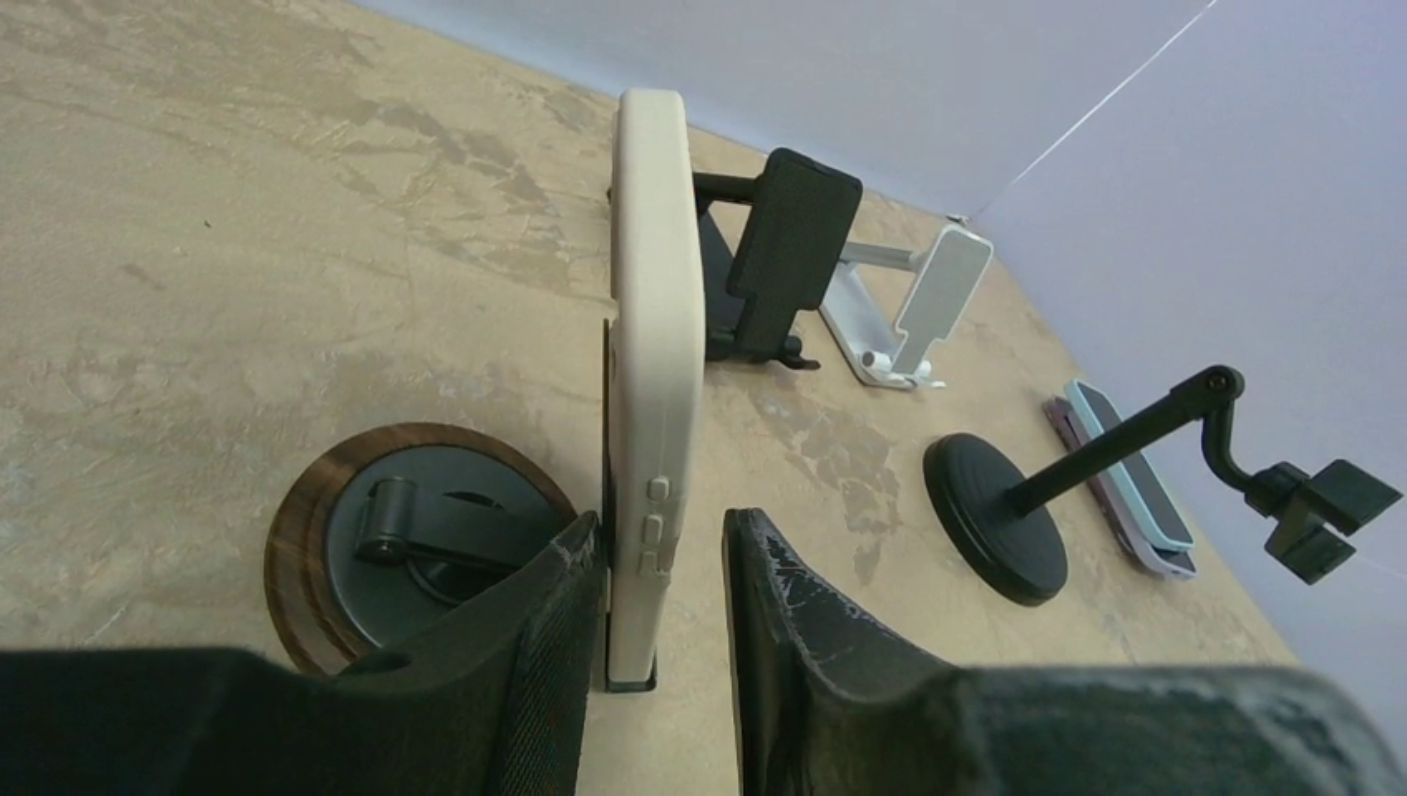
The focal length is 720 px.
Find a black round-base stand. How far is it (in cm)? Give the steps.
Pixel: (1009, 543)
Opposite edges: (942, 439), (1049, 599)
Size in pixels = √((1049 - 942)² + (599 - 439)²) = 192 px
Actual size ≈ 10.7 cm
Distance = focal length · actual size / size in pixels = 720 · 10.7 / 192 = 40.1 cm
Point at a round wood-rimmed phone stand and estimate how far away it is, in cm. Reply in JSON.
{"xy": [329, 592], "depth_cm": 17.9}
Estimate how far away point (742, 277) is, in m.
0.319
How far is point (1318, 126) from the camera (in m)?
0.686
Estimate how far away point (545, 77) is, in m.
0.419
